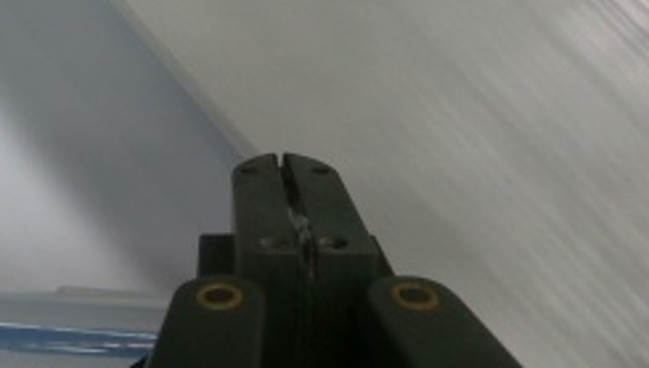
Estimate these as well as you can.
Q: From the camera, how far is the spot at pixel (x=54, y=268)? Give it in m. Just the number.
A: 0.150
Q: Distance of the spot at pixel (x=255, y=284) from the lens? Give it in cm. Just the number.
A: 7.5
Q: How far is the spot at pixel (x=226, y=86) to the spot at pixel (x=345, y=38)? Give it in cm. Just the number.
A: 4.0
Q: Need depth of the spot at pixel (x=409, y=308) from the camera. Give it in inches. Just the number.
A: 2.8
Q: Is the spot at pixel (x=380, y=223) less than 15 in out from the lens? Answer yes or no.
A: Yes
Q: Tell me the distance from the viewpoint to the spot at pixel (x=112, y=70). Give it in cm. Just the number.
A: 16.8
